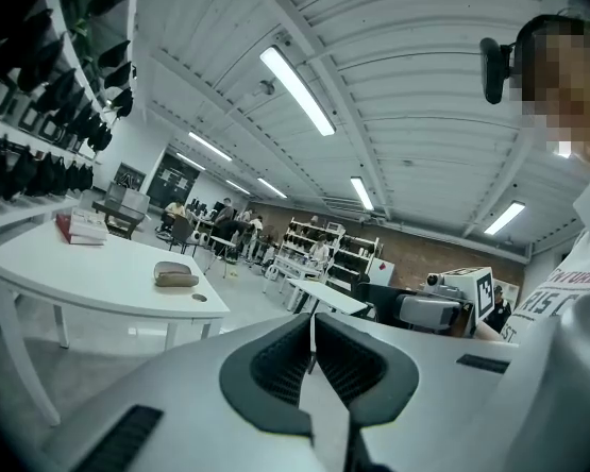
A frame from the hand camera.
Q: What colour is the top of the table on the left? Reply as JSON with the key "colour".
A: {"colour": "white"}
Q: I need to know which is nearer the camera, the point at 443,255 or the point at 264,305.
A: the point at 264,305
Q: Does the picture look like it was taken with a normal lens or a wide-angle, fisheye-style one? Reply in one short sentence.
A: It looks like a wide-angle, fisheye-style lens, as straight lines appear curved.
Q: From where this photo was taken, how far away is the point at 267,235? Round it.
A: 4.8 meters
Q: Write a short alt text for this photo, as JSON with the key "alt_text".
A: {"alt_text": "Wide-angle view over a gripper into a large workshop-like room with tables, shelves and several people."}
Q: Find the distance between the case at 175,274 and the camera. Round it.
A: 0.5 meters
